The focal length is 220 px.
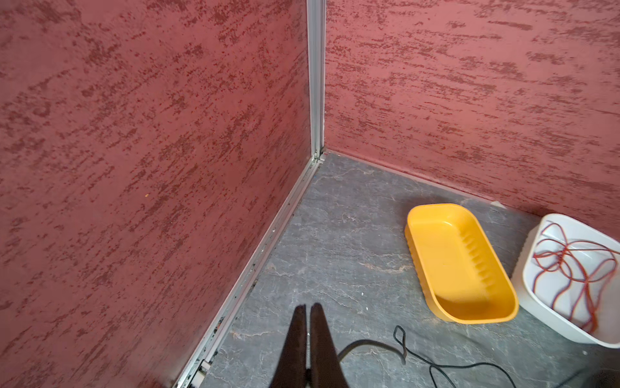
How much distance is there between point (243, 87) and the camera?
0.372 metres

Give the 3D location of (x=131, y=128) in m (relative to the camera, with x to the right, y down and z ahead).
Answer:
(-0.190, -0.065, 0.235)

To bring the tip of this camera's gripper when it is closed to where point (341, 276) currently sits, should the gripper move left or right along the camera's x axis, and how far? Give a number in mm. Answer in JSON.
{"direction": "right", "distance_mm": 82}

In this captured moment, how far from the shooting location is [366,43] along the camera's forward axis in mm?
498

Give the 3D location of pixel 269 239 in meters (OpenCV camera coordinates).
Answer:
(-0.105, 0.122, 0.609)

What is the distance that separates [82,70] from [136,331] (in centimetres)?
33.1

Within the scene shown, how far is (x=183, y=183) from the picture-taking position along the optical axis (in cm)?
31.9

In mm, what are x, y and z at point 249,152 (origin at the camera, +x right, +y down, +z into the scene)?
(-119, -76, 444)

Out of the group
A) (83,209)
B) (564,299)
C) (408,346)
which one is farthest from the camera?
(564,299)

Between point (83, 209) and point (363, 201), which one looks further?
point (363, 201)

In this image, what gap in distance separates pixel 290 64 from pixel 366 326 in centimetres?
55.7

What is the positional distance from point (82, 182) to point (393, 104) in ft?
1.983

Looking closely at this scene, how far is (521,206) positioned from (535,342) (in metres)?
0.332

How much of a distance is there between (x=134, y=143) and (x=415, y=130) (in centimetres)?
60.8

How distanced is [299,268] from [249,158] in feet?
0.908

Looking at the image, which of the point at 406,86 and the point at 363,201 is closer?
the point at 406,86

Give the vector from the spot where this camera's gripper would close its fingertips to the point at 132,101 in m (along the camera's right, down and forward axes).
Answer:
(-0.183, -0.140, 0.134)

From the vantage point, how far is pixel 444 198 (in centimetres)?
63.4

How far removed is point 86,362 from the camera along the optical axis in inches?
10.68

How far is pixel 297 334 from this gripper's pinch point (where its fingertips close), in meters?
0.020

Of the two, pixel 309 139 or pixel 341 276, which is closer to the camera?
pixel 341 276

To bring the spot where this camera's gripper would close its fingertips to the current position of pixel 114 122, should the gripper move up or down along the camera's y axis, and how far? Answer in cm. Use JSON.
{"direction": "up", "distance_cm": 11.7}

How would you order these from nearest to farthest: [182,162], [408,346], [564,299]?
[182,162]
[408,346]
[564,299]

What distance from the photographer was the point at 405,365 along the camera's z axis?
0.427 m

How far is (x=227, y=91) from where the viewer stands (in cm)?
34.2

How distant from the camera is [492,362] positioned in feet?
1.388

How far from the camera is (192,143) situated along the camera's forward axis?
0.313 metres
